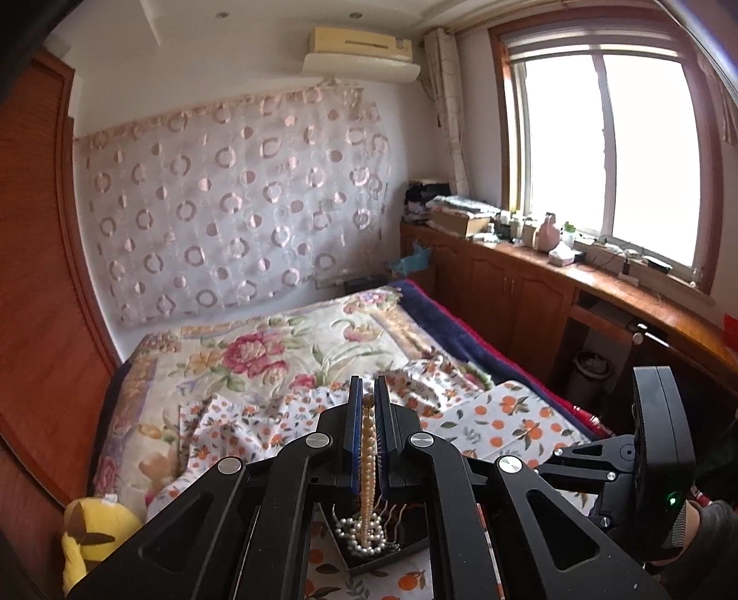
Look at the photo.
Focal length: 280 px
the surface at (337, 278) camera depth (m): 2.2
measured depth of the surface at (161, 360) (m): 0.9
proximity winner the surface at (312, 330) vs the surface at (372, 112): surface at (312, 330)
depth of the surface at (334, 208) (m): 2.0
the surface at (162, 300) to the surface at (361, 209) straight line (m): 1.6
the surface at (361, 209) camera depth (m): 2.0
